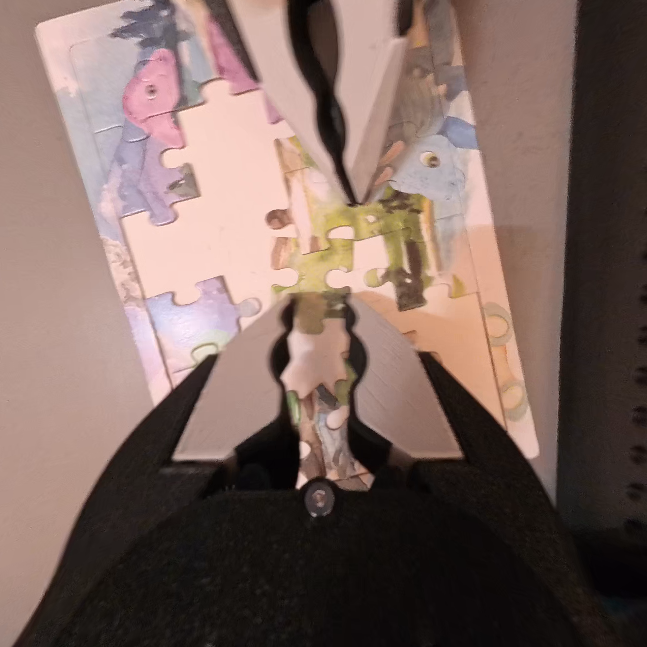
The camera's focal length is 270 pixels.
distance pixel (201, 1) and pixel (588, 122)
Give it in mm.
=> 214 millimeters
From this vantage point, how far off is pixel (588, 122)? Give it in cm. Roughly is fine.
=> 14 centimeters
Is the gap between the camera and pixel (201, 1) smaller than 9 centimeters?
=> nope
